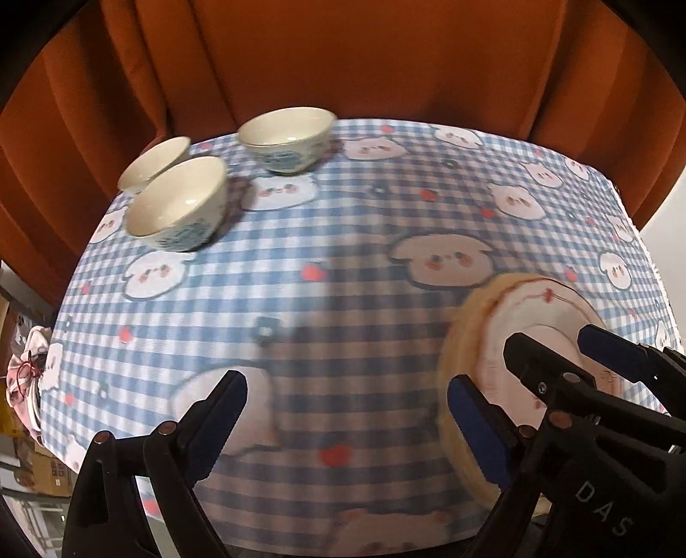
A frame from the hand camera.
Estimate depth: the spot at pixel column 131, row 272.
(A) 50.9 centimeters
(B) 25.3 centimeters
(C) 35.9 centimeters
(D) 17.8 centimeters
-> B
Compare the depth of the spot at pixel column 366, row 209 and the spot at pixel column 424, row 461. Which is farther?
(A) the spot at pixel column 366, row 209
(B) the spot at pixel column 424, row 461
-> A
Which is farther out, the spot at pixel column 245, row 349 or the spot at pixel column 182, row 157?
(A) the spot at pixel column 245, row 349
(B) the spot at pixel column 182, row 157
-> B
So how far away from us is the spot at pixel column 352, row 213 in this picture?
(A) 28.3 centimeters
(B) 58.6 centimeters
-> A
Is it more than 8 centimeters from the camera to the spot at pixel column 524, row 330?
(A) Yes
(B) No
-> A
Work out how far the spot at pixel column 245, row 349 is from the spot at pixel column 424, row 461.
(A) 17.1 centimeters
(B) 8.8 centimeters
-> A
